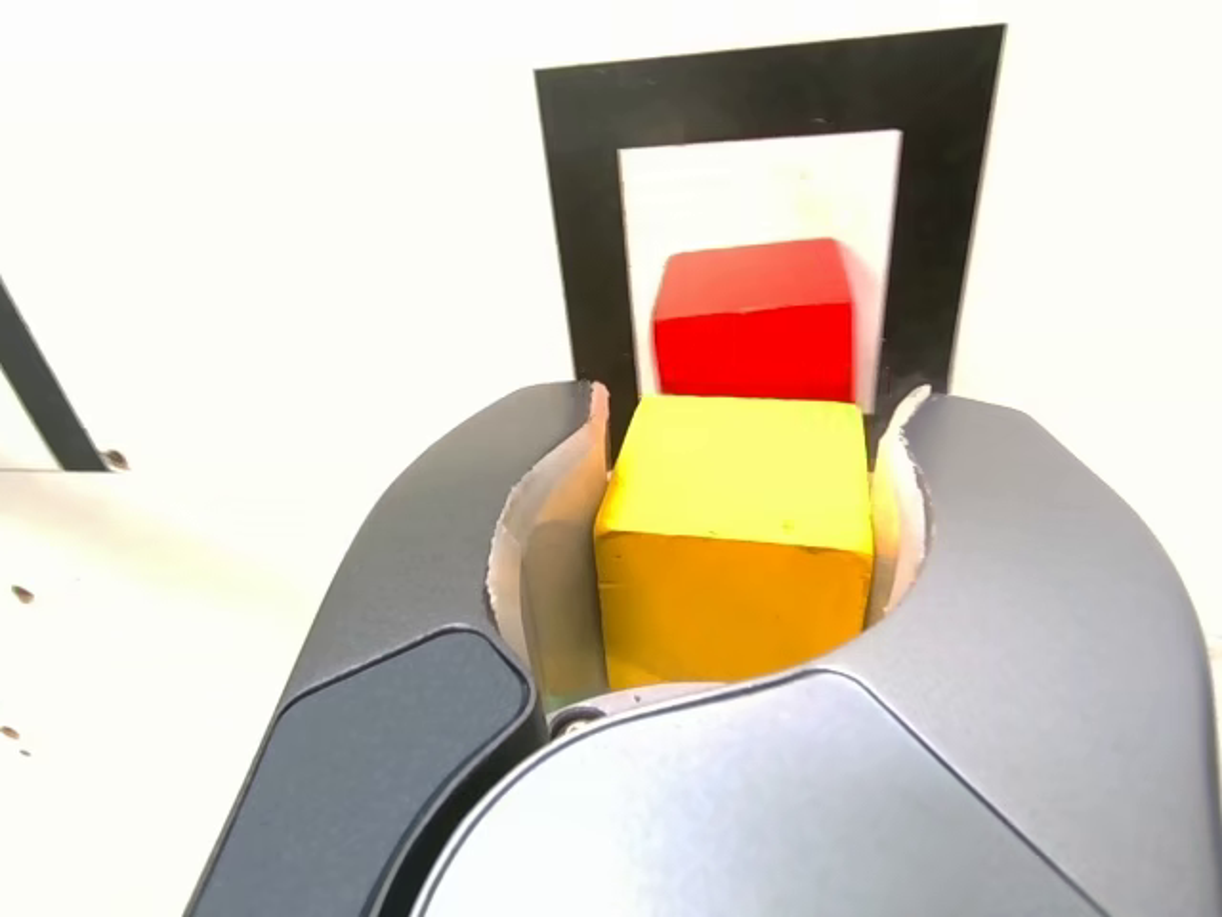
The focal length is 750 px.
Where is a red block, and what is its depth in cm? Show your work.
Location: (753, 323)
Endpoints: (653, 319), (852, 319)
Size in pixels = 852 − 653 = 199 px
Physical size ≈ 3.8 cm
Distance from the camera = focal length × physical size ÷ size in pixels = 750 × 3.8 ÷ 199 = 14.3 cm
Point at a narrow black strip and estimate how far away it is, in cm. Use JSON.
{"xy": [27, 371], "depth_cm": 23.7}
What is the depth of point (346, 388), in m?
0.220
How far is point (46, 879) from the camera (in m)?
0.464
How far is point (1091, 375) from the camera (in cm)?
18.1
